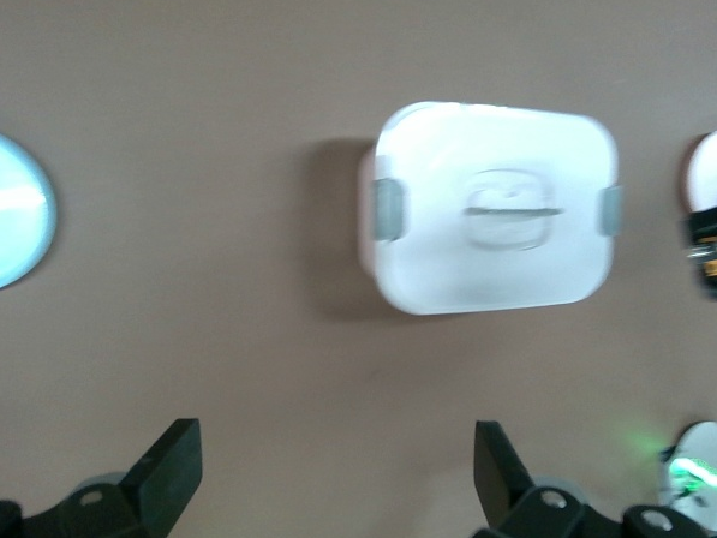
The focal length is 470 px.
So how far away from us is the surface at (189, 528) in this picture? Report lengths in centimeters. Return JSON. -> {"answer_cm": 62.7}
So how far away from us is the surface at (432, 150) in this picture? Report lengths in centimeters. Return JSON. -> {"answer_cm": 51.3}
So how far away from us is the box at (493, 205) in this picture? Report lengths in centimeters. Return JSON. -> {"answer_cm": 54.5}
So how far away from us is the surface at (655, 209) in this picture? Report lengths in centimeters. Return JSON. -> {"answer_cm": 82.9}
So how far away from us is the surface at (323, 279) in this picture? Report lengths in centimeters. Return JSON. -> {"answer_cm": 64.9}
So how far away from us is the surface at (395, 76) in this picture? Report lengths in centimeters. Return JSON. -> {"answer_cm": 65.0}
